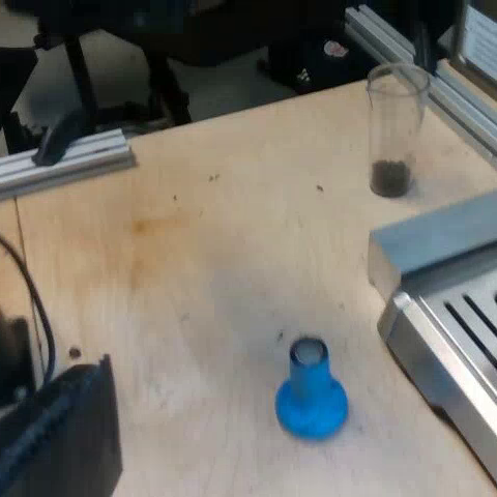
Before the grasp: does the blue tamper near [312, 393] fit within a 19 mm grip aperture? Write 1 for yes and 0 for no.
Answer: 0
